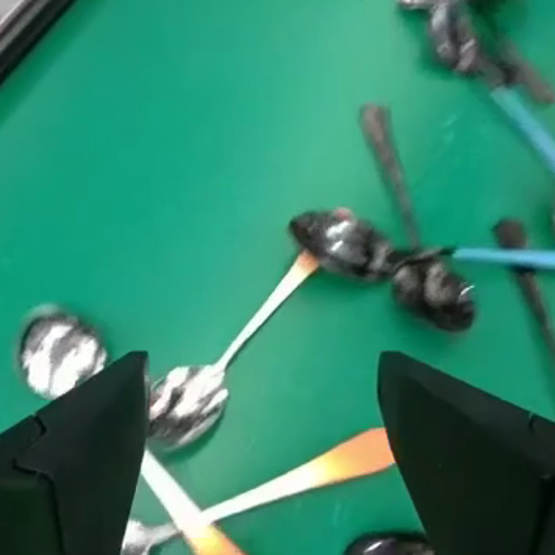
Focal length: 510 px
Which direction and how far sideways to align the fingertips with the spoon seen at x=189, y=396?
2.3 cm to the left to line up with the spoon seen at x=189, y=396.
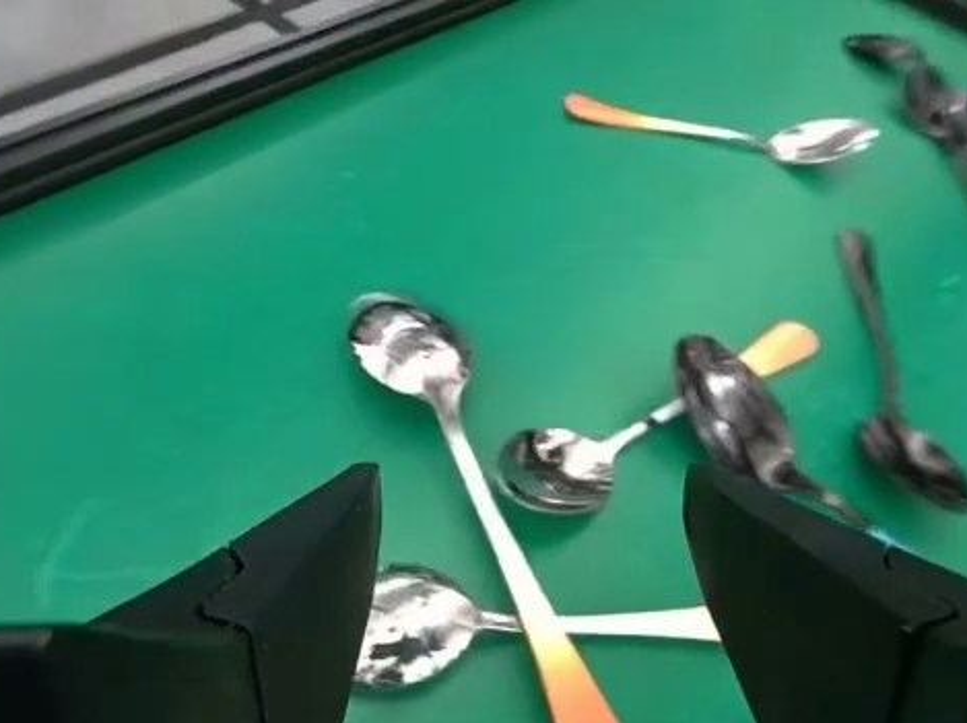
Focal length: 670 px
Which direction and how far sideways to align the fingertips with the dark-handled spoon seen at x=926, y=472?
15.3 cm to the right to line up with the dark-handled spoon seen at x=926, y=472.
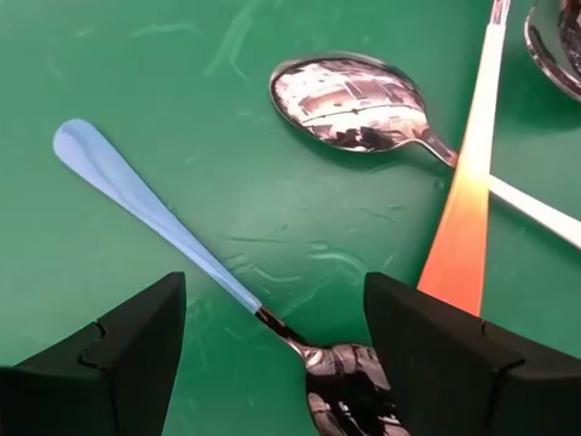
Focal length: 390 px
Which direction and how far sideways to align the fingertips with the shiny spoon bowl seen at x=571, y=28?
8.3 cm to the right to line up with the shiny spoon bowl seen at x=571, y=28.
